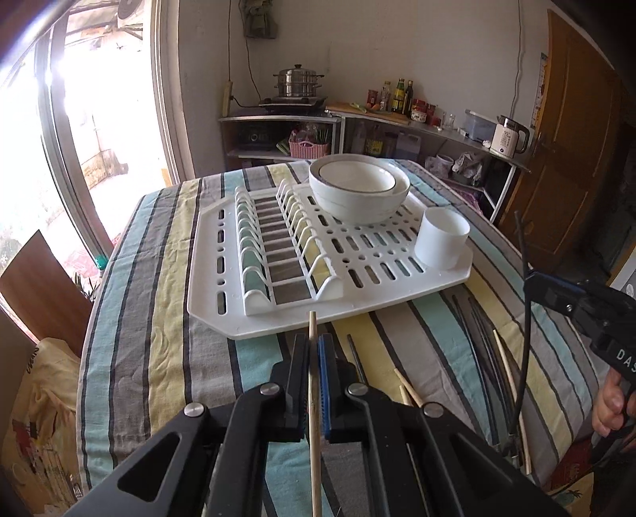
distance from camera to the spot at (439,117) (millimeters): 1198
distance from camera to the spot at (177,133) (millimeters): 993
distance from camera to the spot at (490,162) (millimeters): 1209
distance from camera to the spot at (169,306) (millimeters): 261
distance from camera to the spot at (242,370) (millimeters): 217
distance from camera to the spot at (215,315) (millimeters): 241
